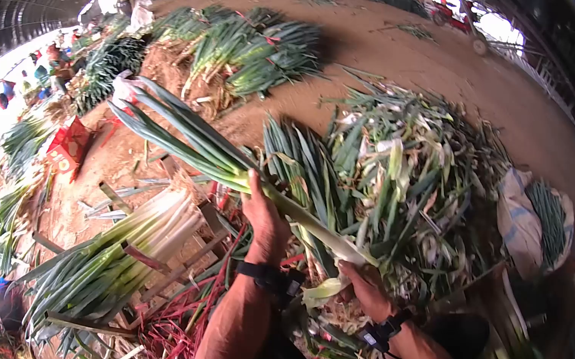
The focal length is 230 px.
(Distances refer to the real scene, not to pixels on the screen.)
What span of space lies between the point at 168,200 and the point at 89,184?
3.207ft

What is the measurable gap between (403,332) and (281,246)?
10.38 inches

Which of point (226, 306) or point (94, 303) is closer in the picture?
point (226, 306)

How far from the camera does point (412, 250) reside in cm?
82.3

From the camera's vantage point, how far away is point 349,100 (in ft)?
4.802

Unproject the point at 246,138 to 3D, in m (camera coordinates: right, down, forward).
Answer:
(-0.228, -0.228, 1.275)

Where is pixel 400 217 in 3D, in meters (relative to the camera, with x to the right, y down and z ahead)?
(0.452, 0.143, 0.841)

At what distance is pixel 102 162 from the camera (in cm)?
126.4

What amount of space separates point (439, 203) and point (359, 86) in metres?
1.043

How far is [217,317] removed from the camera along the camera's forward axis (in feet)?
0.927

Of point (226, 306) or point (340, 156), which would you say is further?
point (340, 156)

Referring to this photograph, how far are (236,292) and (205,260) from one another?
0.631m

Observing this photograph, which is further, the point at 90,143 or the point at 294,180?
the point at 90,143

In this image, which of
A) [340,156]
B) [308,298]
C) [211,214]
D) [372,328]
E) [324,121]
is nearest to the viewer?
[372,328]

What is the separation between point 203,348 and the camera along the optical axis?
0.247 meters

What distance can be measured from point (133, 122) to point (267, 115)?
89.7 cm

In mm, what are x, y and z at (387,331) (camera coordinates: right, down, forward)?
(180, 259, 315)

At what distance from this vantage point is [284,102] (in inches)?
57.73

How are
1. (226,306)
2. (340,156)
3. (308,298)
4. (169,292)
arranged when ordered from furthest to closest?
1. (340,156)
2. (169,292)
3. (308,298)
4. (226,306)

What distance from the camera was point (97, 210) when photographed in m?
1.012

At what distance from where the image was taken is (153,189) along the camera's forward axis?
1092 millimetres

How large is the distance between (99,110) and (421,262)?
280.2 cm

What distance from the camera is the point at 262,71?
57.05 inches
